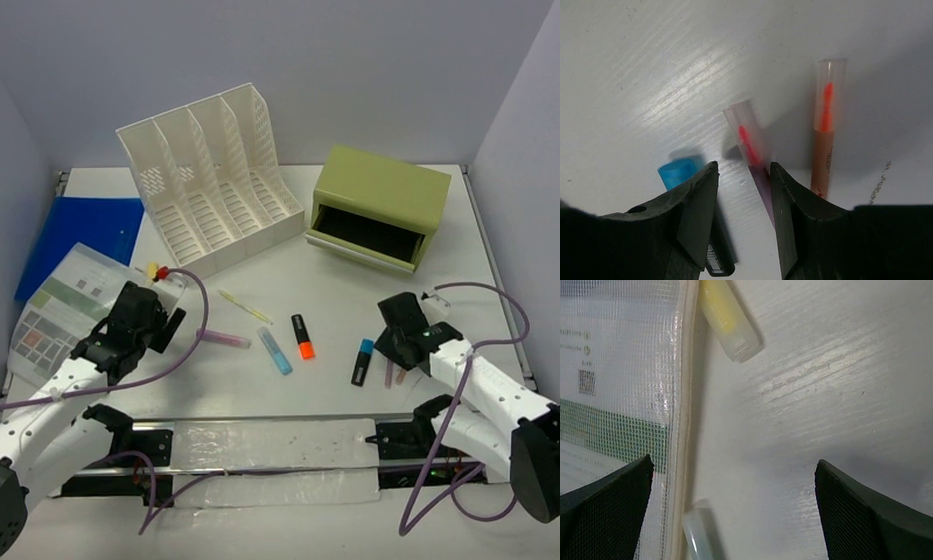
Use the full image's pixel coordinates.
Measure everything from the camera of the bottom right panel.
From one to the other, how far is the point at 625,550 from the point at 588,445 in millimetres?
180

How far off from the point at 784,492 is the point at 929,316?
0.131 meters

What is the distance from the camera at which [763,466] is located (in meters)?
0.215

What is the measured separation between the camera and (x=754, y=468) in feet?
0.714

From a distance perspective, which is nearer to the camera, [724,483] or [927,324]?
[927,324]

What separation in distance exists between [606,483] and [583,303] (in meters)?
0.199

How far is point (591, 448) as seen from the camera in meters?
0.268

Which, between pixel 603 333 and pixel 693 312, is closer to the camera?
pixel 693 312

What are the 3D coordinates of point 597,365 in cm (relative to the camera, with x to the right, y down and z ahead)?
(-11.8, -4.3, 25.1)

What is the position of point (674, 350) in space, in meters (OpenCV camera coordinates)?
(-0.048, -0.046, 0.214)

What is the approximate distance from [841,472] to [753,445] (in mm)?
100

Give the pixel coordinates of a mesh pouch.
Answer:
(590,374)

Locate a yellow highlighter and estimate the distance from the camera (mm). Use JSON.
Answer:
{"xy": [717, 300], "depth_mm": 205}

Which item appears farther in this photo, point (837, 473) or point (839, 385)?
point (839, 385)

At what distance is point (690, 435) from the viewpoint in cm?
23.7

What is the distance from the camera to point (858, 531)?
3.59 inches

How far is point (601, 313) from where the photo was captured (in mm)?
242

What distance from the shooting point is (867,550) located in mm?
84

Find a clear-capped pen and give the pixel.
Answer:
[705,554]

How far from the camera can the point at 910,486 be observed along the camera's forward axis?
0.582 feet
